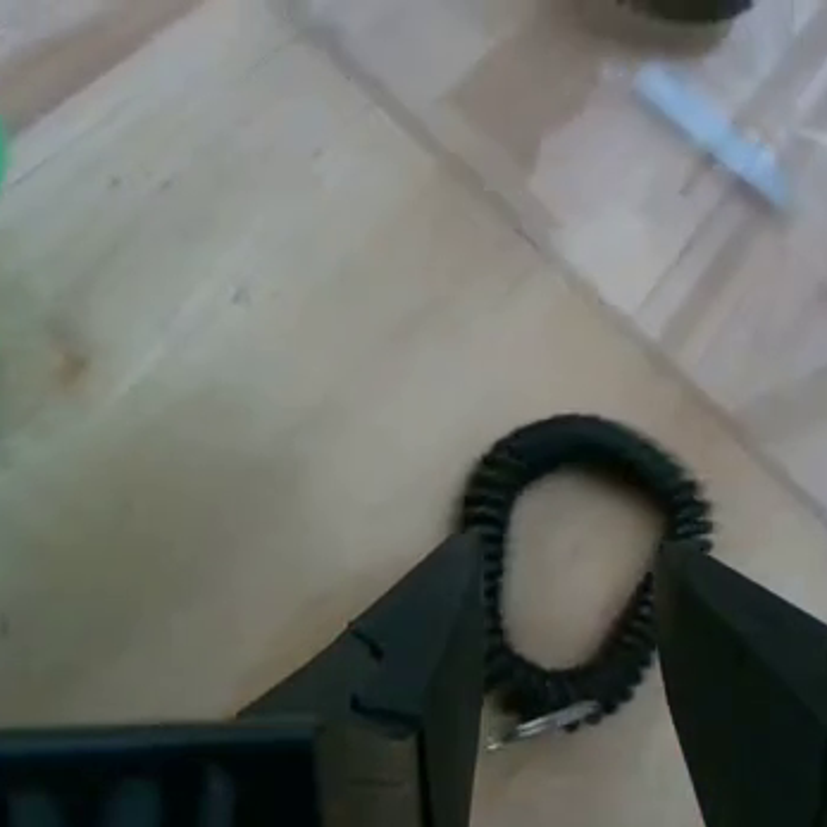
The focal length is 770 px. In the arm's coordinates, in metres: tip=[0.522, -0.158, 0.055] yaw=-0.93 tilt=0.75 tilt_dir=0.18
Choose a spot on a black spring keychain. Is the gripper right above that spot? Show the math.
Black spring keychain: at (563, 570)
Where the gripper would land: (504, 591)
Error right in the picture: about 0.011 m
Error up in the picture: about 0.004 m
Picture right, in the arm's axes = (cos(yaw), sin(yaw)) = (cos(-0.93), sin(-0.93)) = (0.598, -0.802)
Picture up, in the arm's axes = (-sin(yaw), cos(yaw)) = (0.802, 0.598)
Move = error right * picture right + error up * picture up = 0.011 * (0.598, -0.802) + 0.004 * (0.802, 0.598) = (0.010, -0.006) m
Goal = tip + move = (0.522, -0.158) + (0.010, -0.006) = (0.532, -0.164) m
Length of the move = sqrt(0.010^2 + (-0.006)^2) = 0.012 m
Lined up (within 0.02 m)? 0.012 < 0.02, so yes
